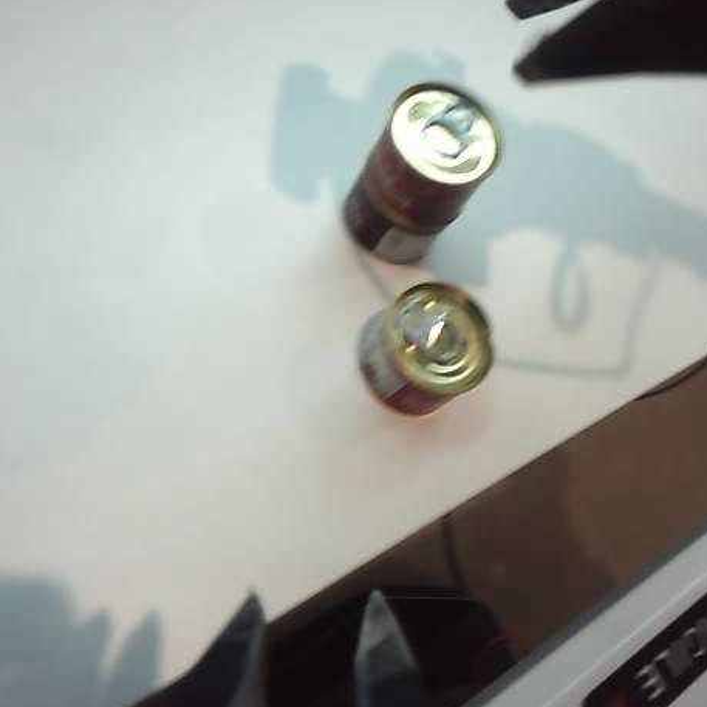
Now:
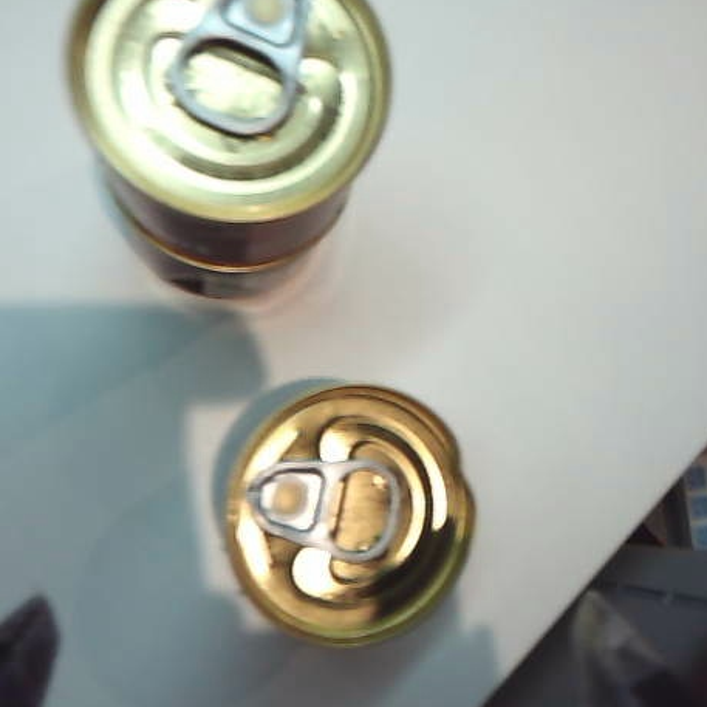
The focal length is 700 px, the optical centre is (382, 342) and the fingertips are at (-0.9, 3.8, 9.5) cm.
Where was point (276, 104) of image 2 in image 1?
[456, 149]
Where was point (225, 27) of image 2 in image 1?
[443, 118]
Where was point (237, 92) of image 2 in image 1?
[443, 141]
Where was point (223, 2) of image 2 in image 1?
[444, 111]
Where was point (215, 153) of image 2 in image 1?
[433, 159]
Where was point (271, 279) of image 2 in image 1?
[412, 248]
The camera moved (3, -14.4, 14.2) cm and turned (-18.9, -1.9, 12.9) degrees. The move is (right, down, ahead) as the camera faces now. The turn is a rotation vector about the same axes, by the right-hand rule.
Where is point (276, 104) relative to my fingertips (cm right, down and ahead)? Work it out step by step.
Same point in image 1: (456, 149)
Lens distortion: small
With the camera's turn undone = (456, 149) rotated by (18.9, 1.9, -12.9) degrees = (412, -153)
Parallax in y = -153 - 104 = -257 px
Pixels from centre = -153 - 342 = -495 px
Depth = (focal length · move down - pixels from centre · move ahead) / parallax = (700 · (-14.4) - (-495) · 14.2) / (-257) = (-10080 - (-7029)) / (-257) = -3051 / (-257) = 11.9 cm
Right of the camera = (x - centre x) · depth / focal length = (276 - 382) · 11.9 / 700 = -1.8 cm
Down from the camera = (y - centre y) · depth / focal length = (104 - 342) · 11.9 / 700 = -4.0 cm
From the fingertips = (right, down, depth) - fingertips = (-1.8, -4.0, 11.9) - (-0.9, 3.8, 9.5) = (-0.9, -7.8, 2.4) cm
Between the fingers? no
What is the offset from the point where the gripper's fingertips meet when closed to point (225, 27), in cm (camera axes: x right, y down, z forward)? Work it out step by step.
Same point in image 1: (443, 118)
Lens distortion: small
With the camera's turn undone = (443, 118) rotated by (18.9, 1.9, -12.9) degrees = (389, -191)
Parallax in y = -191 - 27 = -218 px
Pixels from centre = -191 - 342 = -533 px
Depth = (focal length · move down - pixels from centre · move ahead) / parallax = (700 · (-14.4) - (-533) · 14.2) / (-218) = (-10080 - (-7568.6)) / (-218) = -2511.4 / (-218) = 11.5 cm
Right of the camera = (x - centre x) · depth / focal length = (225 - 382) · 11.5 / 700 = -2.6 cm
Down from the camera = (y - centre y) · depth / focal length = (27 - 342) · 11.5 / 700 = -5.2 cm
From the fingertips = (right, down, depth) - fingertips = (-2.6, -5.2, 11.5) - (-0.9, 3.8, 9.5) = (-1.7, -9.0, 2.0) cm
Between the fingers? no
